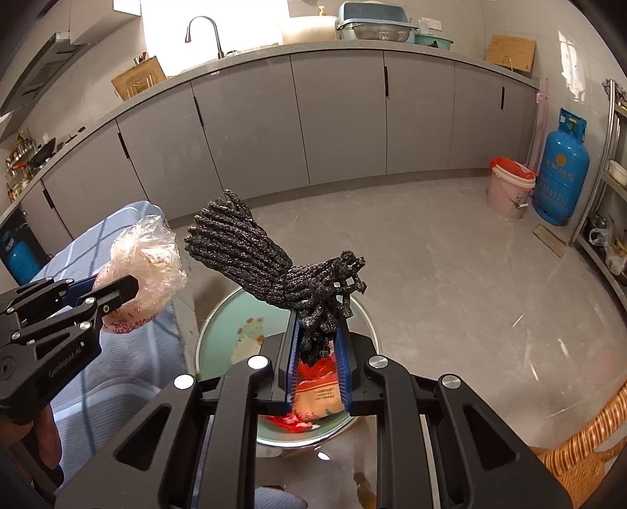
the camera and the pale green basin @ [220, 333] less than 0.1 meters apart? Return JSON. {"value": false}
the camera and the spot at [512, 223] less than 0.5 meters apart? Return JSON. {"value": false}
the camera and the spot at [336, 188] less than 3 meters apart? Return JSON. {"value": true}
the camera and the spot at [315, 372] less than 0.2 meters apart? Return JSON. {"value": false}
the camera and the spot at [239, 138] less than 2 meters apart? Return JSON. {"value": true}
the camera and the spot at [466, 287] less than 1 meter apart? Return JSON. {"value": true}
